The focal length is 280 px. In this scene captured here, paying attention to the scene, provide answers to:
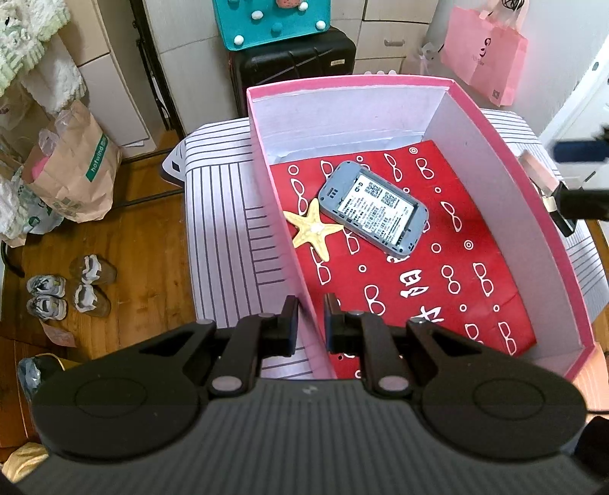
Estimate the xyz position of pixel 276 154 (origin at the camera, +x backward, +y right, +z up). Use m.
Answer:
(-0.267, -0.030, 0.078)

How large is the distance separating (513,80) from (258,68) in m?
0.776

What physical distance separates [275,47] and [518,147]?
0.632 metres

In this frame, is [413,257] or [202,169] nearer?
[413,257]

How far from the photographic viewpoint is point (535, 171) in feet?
0.944

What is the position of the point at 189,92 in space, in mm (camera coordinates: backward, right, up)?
(-841, -413, 496)

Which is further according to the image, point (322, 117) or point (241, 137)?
point (241, 137)

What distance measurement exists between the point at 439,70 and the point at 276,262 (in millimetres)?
1131

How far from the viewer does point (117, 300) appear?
0.854 m

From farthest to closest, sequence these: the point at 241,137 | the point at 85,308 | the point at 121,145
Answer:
1. the point at 121,145
2. the point at 85,308
3. the point at 241,137

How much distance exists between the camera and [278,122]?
0.233m

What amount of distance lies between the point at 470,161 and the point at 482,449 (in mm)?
282

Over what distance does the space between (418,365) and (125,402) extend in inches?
3.04

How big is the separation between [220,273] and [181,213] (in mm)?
876

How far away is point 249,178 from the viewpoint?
288mm

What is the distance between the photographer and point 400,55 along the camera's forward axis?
1.023 meters

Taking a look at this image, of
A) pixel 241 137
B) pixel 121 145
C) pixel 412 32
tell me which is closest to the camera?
pixel 241 137

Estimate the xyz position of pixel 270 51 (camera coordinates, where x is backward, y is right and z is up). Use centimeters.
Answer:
(-63.5, -10.0, 48.4)

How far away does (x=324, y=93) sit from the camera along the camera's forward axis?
0.218m

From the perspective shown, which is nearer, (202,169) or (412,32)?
(202,169)

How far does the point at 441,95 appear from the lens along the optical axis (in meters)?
0.250

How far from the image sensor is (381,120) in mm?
265

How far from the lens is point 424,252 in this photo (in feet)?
0.820
